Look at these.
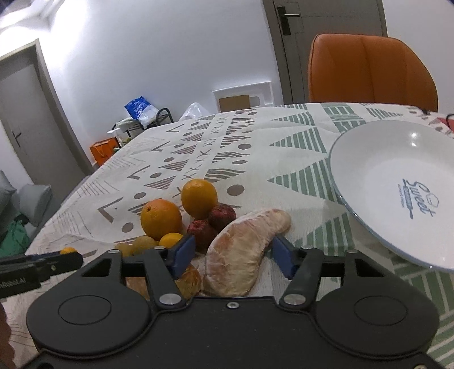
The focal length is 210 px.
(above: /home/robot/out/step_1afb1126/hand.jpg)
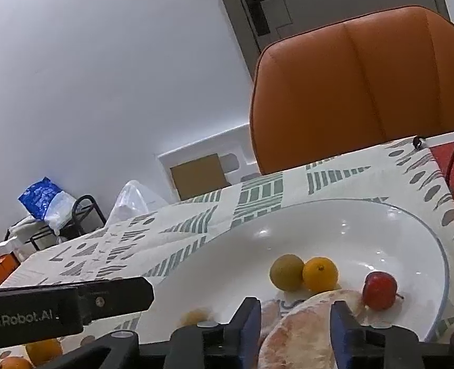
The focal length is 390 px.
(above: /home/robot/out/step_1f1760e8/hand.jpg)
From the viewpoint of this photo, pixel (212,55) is 1.640 m away.
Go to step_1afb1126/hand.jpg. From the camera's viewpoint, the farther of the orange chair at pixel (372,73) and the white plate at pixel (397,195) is the orange chair.
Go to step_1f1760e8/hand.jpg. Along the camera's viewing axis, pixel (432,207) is 0.277 m out.
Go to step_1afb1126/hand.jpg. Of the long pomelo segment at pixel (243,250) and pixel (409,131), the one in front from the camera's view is the long pomelo segment at pixel (243,250).
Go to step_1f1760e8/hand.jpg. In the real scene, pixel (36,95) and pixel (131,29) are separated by 0.645 m, point to point.
